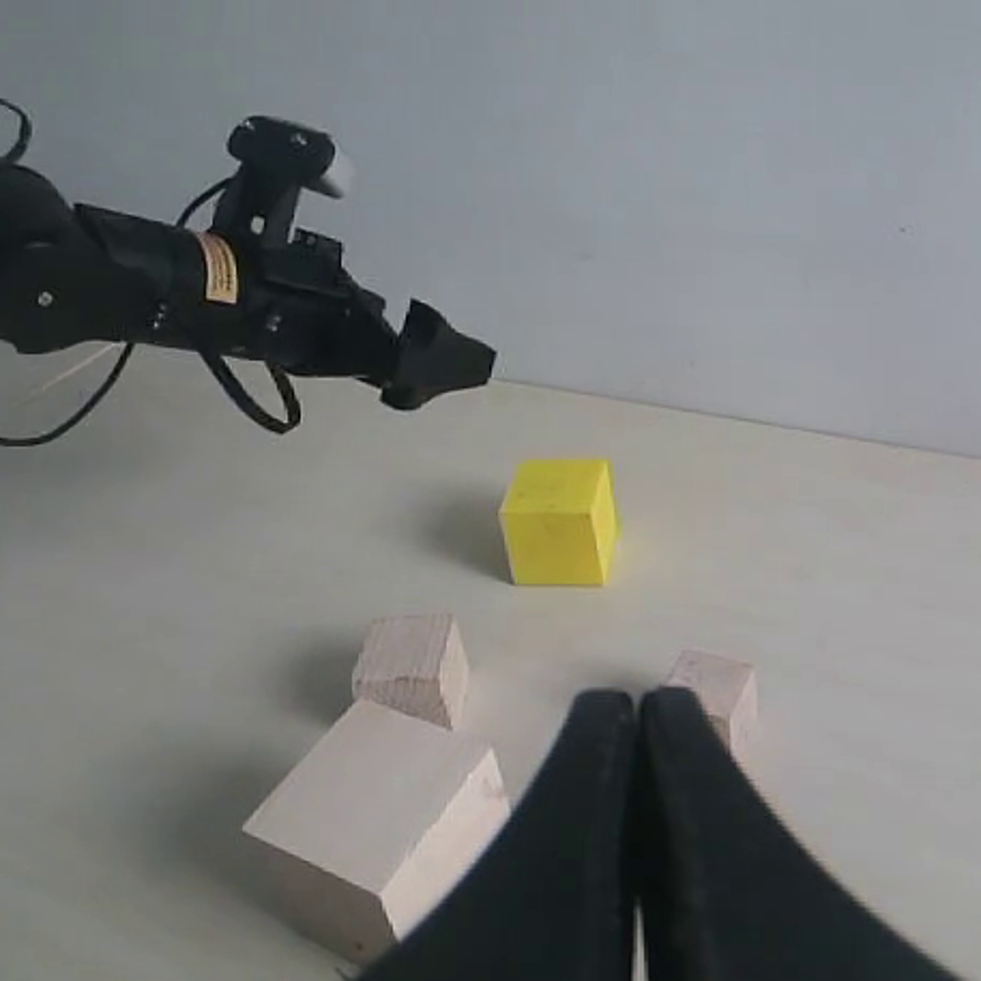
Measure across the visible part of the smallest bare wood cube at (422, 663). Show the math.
Real span ~ 6.0 cm
Endpoints: (365, 644), (467, 678)
Span in pixels = sqrt((467 - 365)**2 + (678 - 644)**2) = 108 px
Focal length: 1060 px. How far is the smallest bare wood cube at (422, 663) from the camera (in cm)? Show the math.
Depth = focal length * real span / span in pixels = 1060 * 6.0 / 108 = 58.9 cm
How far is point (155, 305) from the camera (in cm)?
48.1
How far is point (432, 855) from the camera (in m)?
0.443
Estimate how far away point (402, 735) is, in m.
0.482
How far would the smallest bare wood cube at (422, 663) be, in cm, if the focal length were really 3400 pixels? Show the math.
Depth = focal length * real span / span in pixels = 3400 * 6.0 / 108 = 188.9 cm
